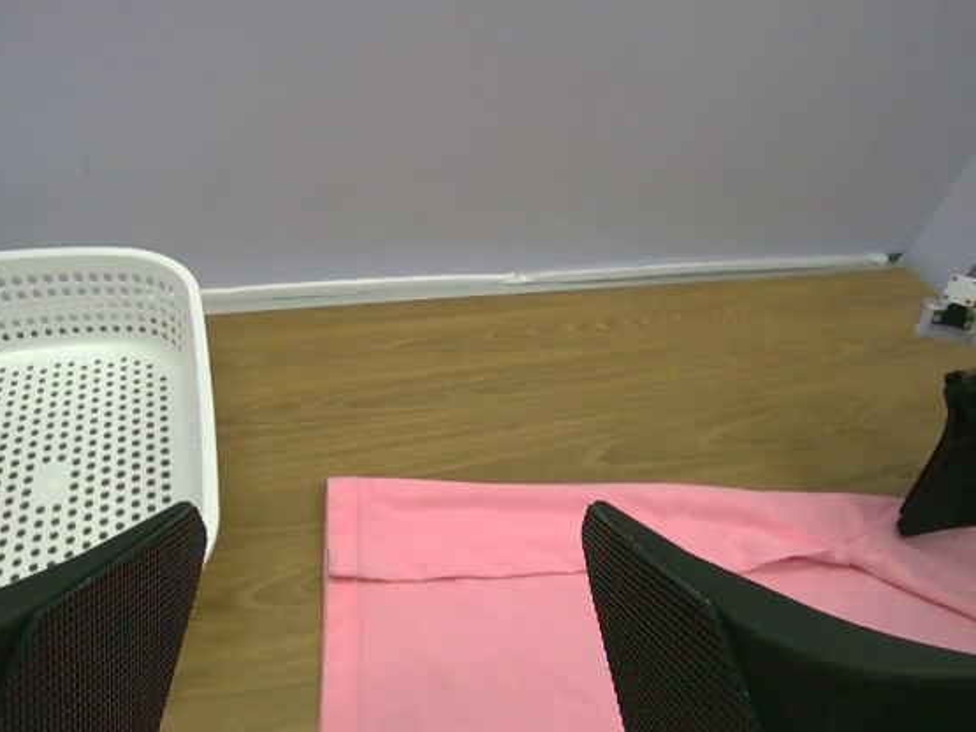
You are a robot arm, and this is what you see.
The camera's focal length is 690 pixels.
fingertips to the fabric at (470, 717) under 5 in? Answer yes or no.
No.
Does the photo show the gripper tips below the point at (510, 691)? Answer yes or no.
No.
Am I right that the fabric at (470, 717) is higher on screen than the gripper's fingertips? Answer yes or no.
No.
